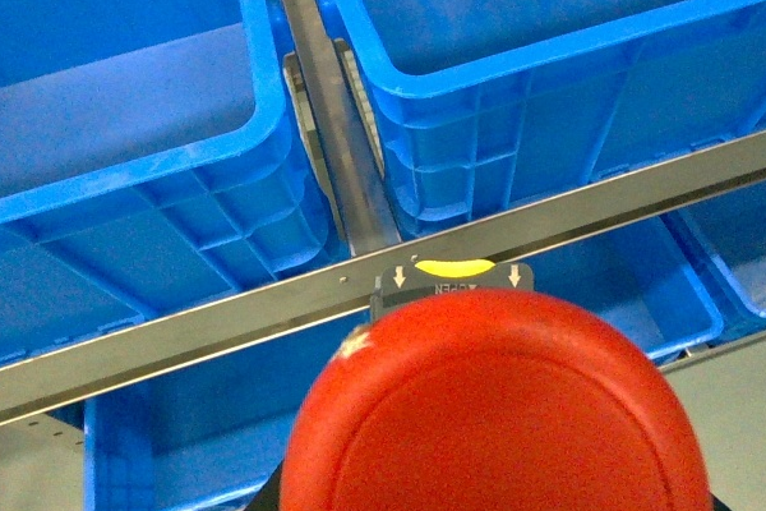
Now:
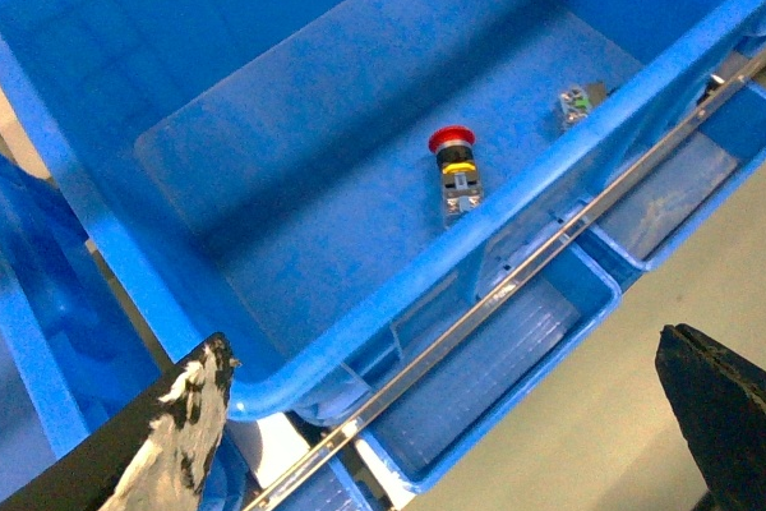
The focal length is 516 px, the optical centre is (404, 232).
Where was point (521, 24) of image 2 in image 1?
out of view
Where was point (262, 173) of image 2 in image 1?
[433, 45]
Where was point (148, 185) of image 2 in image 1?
hidden
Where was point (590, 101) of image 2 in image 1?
hidden
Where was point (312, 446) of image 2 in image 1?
[404, 240]
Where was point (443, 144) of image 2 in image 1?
hidden
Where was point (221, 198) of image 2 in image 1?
[393, 54]
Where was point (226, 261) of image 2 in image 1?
hidden
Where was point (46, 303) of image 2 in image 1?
[269, 9]
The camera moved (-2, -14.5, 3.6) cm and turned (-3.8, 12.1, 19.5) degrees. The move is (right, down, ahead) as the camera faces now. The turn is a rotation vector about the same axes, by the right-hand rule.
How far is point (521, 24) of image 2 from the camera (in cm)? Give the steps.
Same point in image 1: out of view, so can't triangulate
Depth ≈ 49.6 cm
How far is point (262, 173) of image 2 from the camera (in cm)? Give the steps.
Same point in image 1: (433, 45)
Lens distortion: small
Without the rotation = (433, 45) rotated by (3.8, -12.1, -19.5) degrees = (251, 21)
Parallax in y = 21 - 173 = -152 px
Pixels from centre = 21 - 232 = -211 px
Depth = (focal length * move down - pixels from centre * move ahead) / parallax = (516 * (-14.5) - (-211) * 3.6) / (-152) = (-7482 - (-759.6)) / (-152) = -6722.4 / (-152) = 44.2 cm
